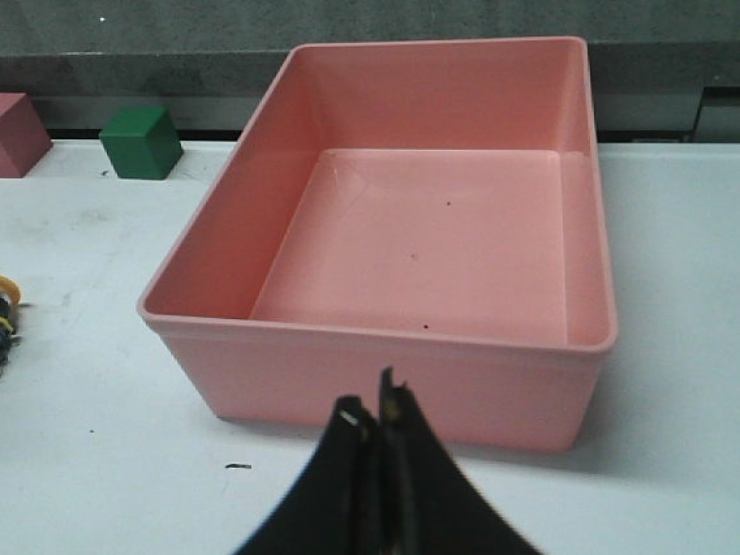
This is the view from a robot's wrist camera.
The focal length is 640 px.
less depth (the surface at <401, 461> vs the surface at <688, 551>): The surface at <401, 461>
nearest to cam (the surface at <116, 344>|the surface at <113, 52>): The surface at <116, 344>
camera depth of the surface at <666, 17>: 530 millimeters
